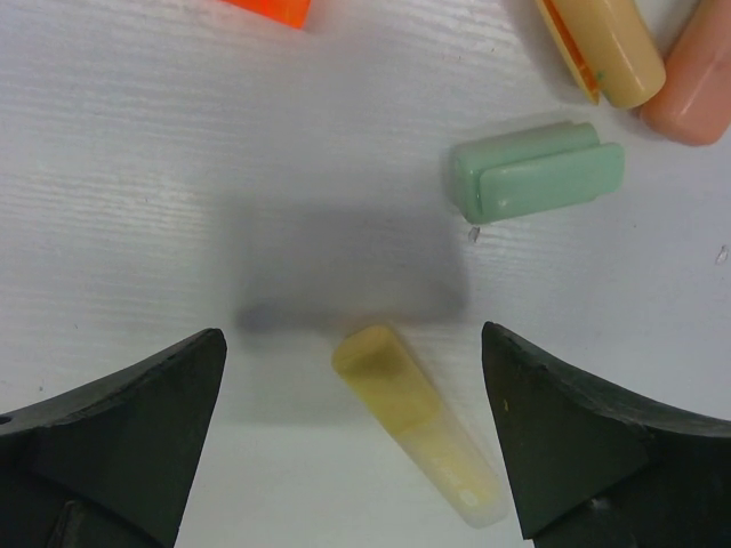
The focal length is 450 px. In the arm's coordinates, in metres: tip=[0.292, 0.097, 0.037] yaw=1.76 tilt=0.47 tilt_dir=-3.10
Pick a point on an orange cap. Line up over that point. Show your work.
Orange cap: at (292, 17)
Spot straight below the gripper: (350, 316)
Error right in the picture ≈ -0.012 m
Error up in the picture ≈ 0.092 m
Picture right, in the arm's axes = (cos(yaw), sin(yaw)) = (cos(1.76), sin(1.76)) = (-0.188, 0.982)
Picture up, in the arm's axes = (-sin(yaw), cos(yaw)) = (-0.982, -0.188)
Move = error right · picture right + error up · picture up = -0.012 · (-0.188, 0.982) + 0.092 · (-0.982, -0.188) = (-0.088, -0.029) m
Goal = tip + move = (0.292, 0.097) + (-0.088, -0.029) = (0.204, 0.068) m
Distance to move = √((-0.088)² + (-0.029)²) = 0.093 m
Lined up before the move (within 0.02 m)? 0.093 ≥ 0.02, so no
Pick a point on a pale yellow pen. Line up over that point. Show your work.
Pale yellow pen: at (371, 360)
Spot straight below the gripper: (350, 316)
Error right in the picture ≈ 0.007 m
Error up in the picture ≈ -0.008 m
Picture right, in the arm's axes = (cos(yaw), sin(yaw)) = (cos(1.76), sin(1.76)) = (-0.188, 0.982)
Picture up, in the arm's axes = (-sin(yaw), cos(yaw)) = (-0.982, -0.188)
Move = error right · picture right + error up · picture up = 0.007 · (-0.188, 0.982) + (-0.008) · (-0.982, -0.188) = (0.007, 0.008) m
Goal = tip + move = (0.292, 0.097) + (0.007, 0.008) = (0.299, 0.105) m
Distance to move = √(0.007² + 0.008²) = 0.011 m
Lined up before the move (within 0.02 m)? 0.011 < 0.02, so yes
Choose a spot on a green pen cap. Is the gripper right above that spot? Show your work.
Green pen cap: at (556, 166)
Spot straight below the gripper: (350, 316)
Error right in the picture ≈ 0.059 m
Error up in the picture ≈ 0.055 m
Picture right, in the arm's axes = (cos(yaw), sin(yaw)) = (cos(1.76), sin(1.76)) = (-0.188, 0.982)
Picture up, in the arm's axes = (-sin(yaw), cos(yaw)) = (-0.982, -0.188)
Move = error right · picture right + error up · picture up = 0.059 · (-0.188, 0.982) + 0.055 · (-0.982, -0.188) = (-0.065, 0.048) m
Goal = tip + move = (0.292, 0.097) + (-0.065, 0.048) = (0.227, 0.145) m
Distance to move = √((-0.065)² + 0.048²) = 0.081 m
Lined up (within 0.02 m)? 0.081 ≥ 0.02, so no
